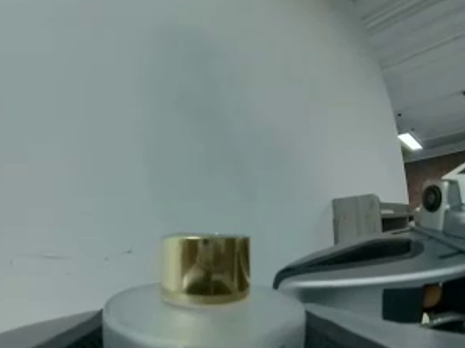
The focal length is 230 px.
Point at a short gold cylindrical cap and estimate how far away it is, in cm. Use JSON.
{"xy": [206, 267], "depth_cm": 7.0}
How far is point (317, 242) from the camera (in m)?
0.554
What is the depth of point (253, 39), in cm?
52.8
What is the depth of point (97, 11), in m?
0.344
